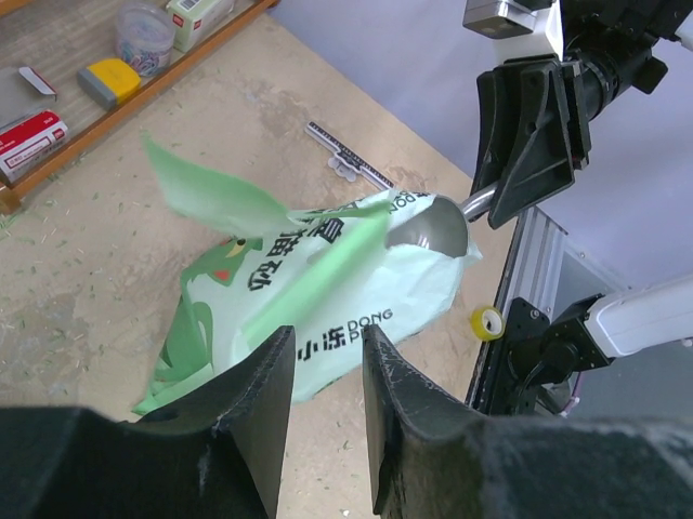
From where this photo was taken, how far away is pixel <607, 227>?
around 718 millimetres
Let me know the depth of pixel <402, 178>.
around 632 millimetres
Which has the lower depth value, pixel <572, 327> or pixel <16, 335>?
pixel <16, 335>
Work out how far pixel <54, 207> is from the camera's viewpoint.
around 405 millimetres
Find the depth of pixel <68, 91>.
around 450 millimetres
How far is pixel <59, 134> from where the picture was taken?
around 399 millimetres
